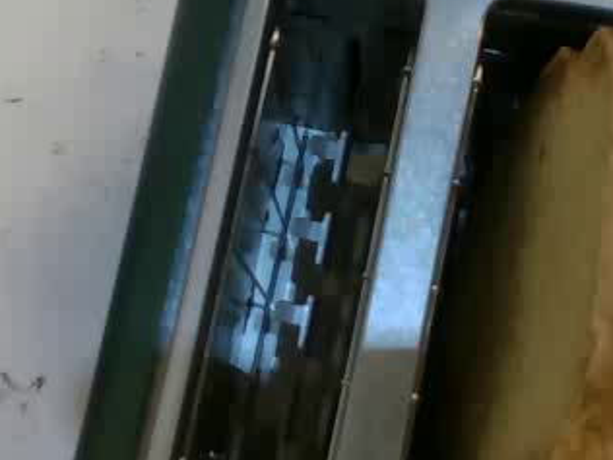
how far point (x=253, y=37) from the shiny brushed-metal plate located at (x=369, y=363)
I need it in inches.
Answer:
3.1 inches
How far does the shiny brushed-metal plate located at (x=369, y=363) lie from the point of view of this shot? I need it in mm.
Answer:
250 millimetres
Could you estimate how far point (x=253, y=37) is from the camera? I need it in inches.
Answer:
10.5 inches
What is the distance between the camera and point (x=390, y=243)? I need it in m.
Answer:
0.254 metres
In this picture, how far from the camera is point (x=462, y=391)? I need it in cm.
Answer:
27.5 centimetres
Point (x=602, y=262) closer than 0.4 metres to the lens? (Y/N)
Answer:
Y
